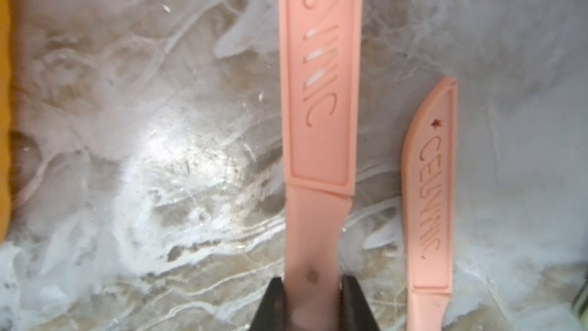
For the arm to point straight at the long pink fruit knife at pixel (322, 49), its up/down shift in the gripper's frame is 7.2 cm up.
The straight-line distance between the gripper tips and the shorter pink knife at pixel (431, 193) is 5.6 cm.
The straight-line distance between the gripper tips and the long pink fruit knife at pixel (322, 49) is 7.3 cm.
